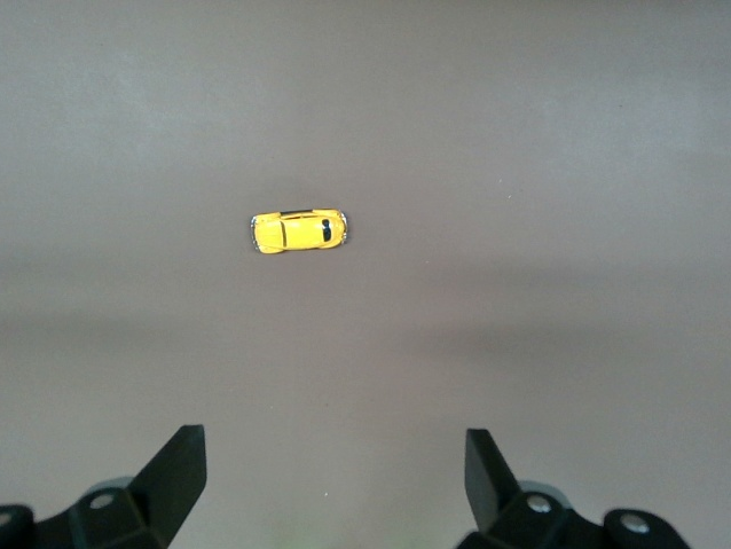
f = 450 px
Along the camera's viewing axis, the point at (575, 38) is 0.50 meters out.
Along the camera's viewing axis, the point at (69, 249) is 0.54 meters out.
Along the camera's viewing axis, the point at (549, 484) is 0.63 meters out.
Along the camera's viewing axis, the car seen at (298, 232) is 0.50 meters out.
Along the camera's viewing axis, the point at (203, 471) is 0.16 meters out.
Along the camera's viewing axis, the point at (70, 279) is 0.54 meters out.
